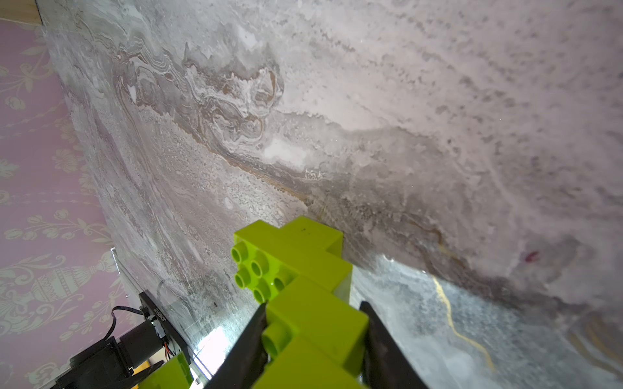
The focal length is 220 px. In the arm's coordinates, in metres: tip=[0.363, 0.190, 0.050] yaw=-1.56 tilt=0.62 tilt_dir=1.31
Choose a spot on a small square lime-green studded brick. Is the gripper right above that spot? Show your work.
Small square lime-green studded brick: pixel (306, 312)
Spot straight below the gripper: (352, 266)
Offset right in the picture ≈ 0.006 m (measured in the arm's xy plane; from this camera angle, the point appears left of the landing spot)
Offset up in the picture ≈ 0.015 m (measured in the arm's xy plane; from this camera angle, the point appears below the landing spot)
Picture right, in the arm's axes = (cos(yaw), sin(yaw)) = (cos(-1.56), sin(-1.56)) = (0.011, -1.000)
Picture up, in the arm's axes = (-sin(yaw), cos(yaw)) = (1.000, 0.011)
Move = offset right · picture right + offset up · picture up = 0.006 · (0.011, -1.000) + 0.015 · (1.000, 0.011) = (0.015, -0.006) m
Target = tip + move = (0.363, 0.190) + (0.015, -0.006) = (0.378, 0.184) m
Length of the move = √(0.015² + (-0.006)²) = 0.016 m
Lined up (within 0.02 m)? 0.016 < 0.02, so yes
